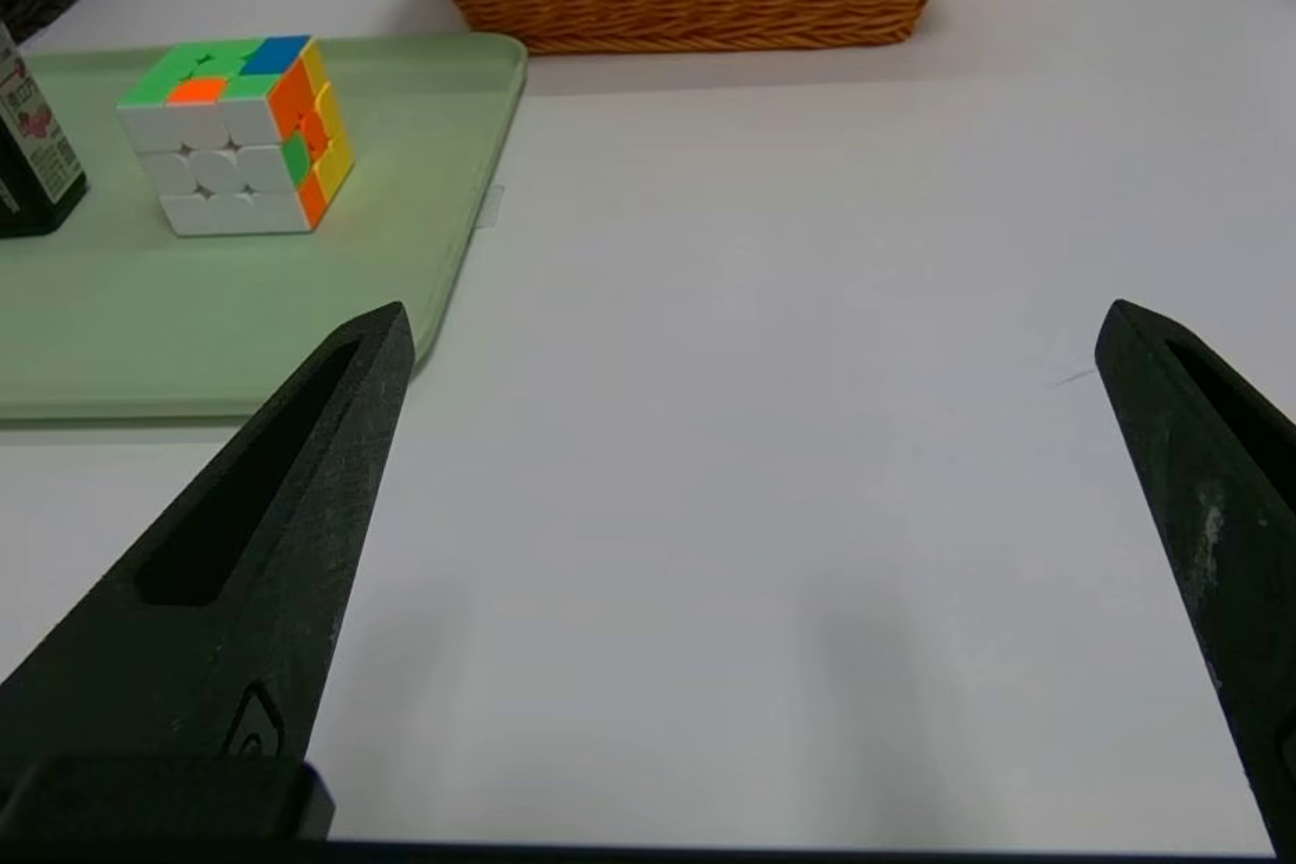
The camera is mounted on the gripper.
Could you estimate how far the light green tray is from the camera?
Approximately 308 millimetres.

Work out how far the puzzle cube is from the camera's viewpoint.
Approximately 311 millimetres.

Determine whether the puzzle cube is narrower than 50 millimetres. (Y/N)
N.

